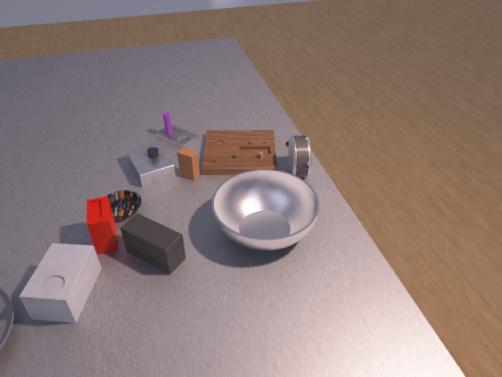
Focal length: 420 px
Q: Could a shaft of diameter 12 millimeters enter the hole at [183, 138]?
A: Yep.
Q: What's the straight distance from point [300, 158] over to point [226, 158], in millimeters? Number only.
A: 171
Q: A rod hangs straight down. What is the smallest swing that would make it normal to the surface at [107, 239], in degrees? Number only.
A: 90
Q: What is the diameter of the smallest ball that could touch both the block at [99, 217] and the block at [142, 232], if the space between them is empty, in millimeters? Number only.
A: 16
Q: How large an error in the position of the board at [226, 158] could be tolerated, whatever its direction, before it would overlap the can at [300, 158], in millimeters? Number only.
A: 25
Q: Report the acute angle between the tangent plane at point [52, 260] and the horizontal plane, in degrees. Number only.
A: 0
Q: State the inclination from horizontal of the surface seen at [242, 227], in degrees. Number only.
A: 3
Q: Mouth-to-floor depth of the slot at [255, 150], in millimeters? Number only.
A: 8
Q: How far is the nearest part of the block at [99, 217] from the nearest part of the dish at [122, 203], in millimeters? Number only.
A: 5
